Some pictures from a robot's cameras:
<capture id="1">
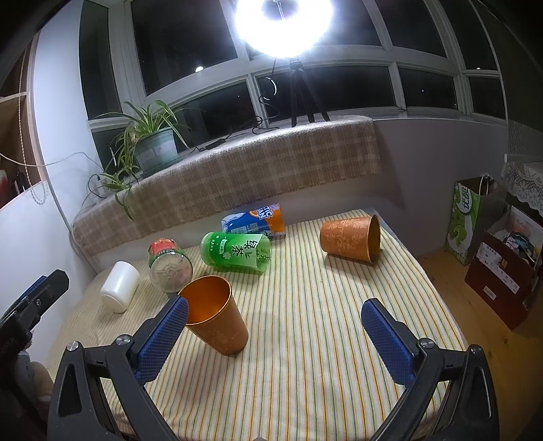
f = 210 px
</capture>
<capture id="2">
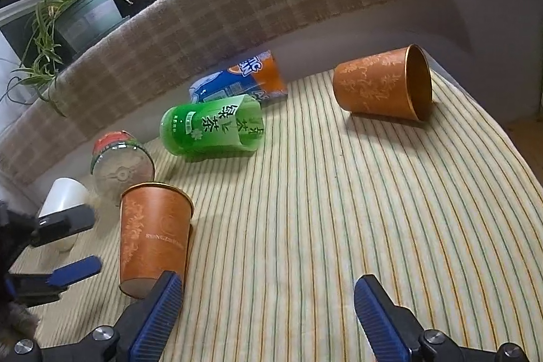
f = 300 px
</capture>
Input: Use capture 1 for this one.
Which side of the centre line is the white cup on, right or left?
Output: left
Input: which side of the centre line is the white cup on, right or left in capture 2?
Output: left
